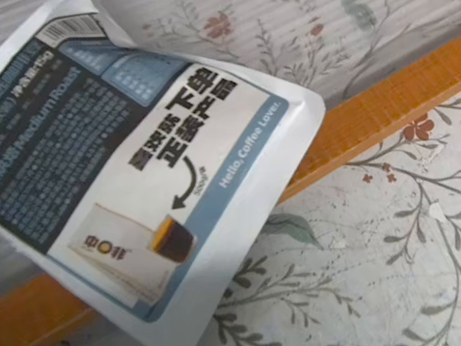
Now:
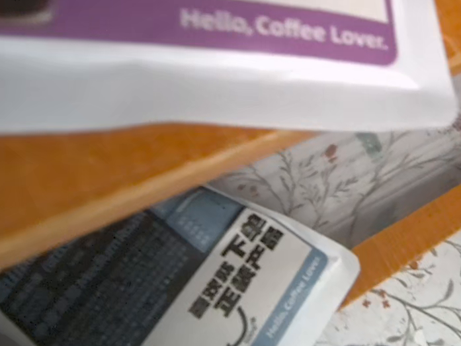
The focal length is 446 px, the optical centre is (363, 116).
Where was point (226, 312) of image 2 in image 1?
[171, 163]
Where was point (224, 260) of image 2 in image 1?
[169, 113]
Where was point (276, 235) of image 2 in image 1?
[228, 85]
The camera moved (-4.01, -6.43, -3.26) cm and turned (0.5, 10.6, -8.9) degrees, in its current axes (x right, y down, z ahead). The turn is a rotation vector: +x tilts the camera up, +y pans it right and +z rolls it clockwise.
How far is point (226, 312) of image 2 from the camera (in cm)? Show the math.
Same point in image 1: (171, 163)
Lens distortion: small, but non-square pixels can throw off triangulation
Depth by eye ~ 16.6 cm
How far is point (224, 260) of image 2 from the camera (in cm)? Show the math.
Same point in image 1: (169, 113)
Lens distortion: small, but non-square pixels can throw off triangulation
Depth by eye ~ 17.3 cm
